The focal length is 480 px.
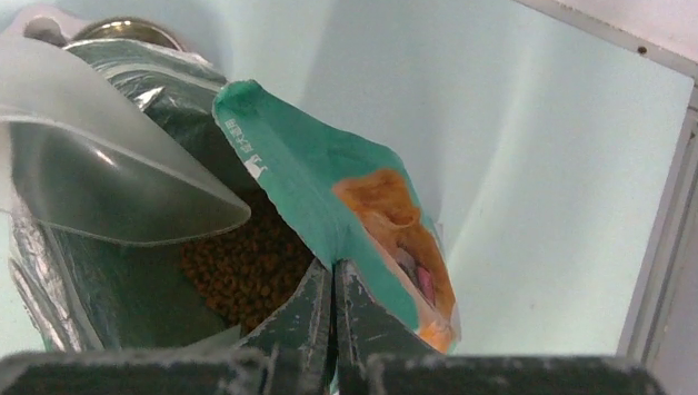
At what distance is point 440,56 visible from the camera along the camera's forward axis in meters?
0.55

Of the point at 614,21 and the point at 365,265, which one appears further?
the point at 614,21

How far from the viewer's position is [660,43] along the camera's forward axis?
591mm

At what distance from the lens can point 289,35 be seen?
20.85 inches

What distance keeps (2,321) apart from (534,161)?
578 mm

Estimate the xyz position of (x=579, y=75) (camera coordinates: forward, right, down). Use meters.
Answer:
(0.565, 0.268, -0.142)

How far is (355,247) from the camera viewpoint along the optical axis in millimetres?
160

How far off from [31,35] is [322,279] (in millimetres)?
483

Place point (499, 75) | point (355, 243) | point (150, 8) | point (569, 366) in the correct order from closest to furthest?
1. point (569, 366)
2. point (355, 243)
3. point (150, 8)
4. point (499, 75)

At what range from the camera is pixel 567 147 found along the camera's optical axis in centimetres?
55.0

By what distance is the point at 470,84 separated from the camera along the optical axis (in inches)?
21.53

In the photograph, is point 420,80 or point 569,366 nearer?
point 569,366

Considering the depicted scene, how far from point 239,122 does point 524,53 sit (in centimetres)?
48.5

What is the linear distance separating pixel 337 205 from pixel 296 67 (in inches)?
15.19

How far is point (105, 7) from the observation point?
0.51 metres

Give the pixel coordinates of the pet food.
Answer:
[243, 264]

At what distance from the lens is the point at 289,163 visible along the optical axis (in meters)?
0.16

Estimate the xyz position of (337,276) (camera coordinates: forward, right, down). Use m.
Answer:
(0.123, -0.003, 0.020)

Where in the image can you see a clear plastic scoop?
(72, 158)
